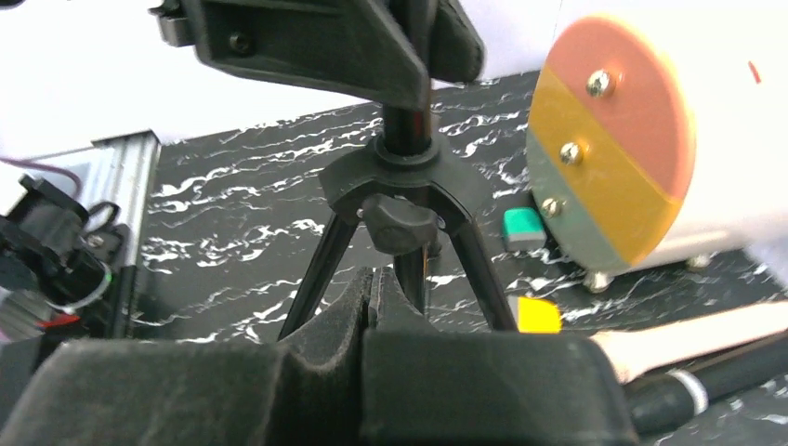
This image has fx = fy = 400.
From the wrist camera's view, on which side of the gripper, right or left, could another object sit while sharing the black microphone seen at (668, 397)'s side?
Right.

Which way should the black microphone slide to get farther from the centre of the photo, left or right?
Right.

